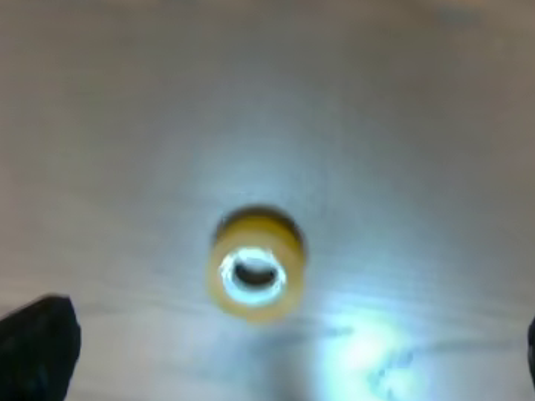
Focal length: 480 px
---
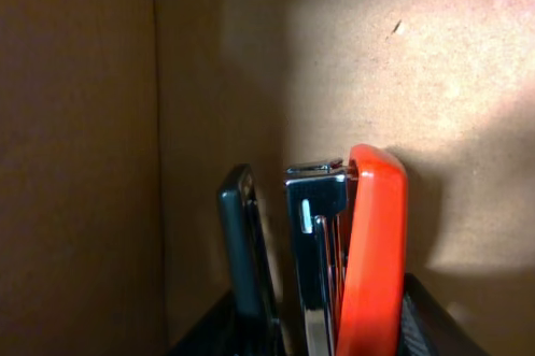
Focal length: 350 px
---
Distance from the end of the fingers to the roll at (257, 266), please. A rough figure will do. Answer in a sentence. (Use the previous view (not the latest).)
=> I estimate 0.18 metres.
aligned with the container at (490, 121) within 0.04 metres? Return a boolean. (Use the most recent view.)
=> False
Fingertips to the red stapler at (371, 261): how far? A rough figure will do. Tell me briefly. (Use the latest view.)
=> roughly 0.03 metres
